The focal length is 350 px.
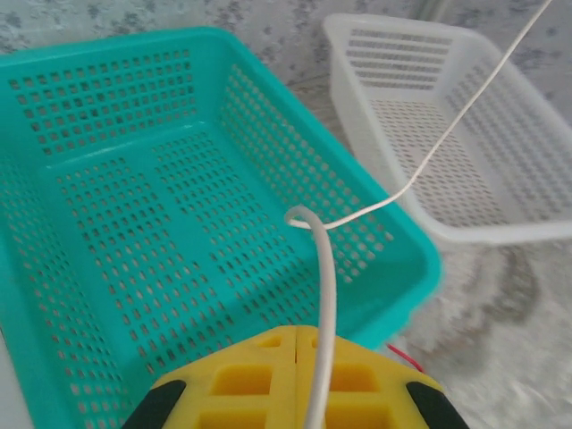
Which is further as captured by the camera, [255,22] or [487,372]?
[255,22]

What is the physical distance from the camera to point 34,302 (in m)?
0.197

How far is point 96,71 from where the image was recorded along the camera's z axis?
0.331 m

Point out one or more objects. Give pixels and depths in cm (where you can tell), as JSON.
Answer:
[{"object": "teal basket", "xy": [420, 251], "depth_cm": 26.5}, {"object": "cable", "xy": [420, 171]}]

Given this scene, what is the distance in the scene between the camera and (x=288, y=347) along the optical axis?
0.252 ft

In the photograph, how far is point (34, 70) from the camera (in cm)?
30.0

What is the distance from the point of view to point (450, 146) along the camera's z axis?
1.679 feet

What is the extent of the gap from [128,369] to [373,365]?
0.844 feet

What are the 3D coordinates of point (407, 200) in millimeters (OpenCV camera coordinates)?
(97, -12, 291)

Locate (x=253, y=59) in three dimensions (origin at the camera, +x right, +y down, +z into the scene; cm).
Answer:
(-3.8, -16.1, 36.1)

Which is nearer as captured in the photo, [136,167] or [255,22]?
[136,167]

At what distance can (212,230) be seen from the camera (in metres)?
0.352

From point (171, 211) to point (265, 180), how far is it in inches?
4.14

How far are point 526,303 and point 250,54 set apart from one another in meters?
0.405

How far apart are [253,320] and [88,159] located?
0.243 meters

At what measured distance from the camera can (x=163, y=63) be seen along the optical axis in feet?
1.195

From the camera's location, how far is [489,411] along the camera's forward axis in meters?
0.311

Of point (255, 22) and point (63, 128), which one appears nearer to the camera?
point (63, 128)
